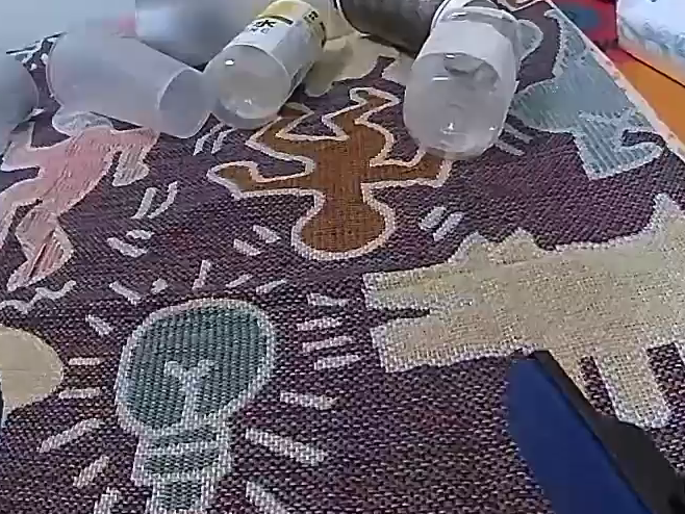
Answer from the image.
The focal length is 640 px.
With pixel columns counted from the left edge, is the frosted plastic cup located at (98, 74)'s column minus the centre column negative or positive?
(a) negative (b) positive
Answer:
a
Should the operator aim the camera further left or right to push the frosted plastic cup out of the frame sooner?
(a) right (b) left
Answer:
a
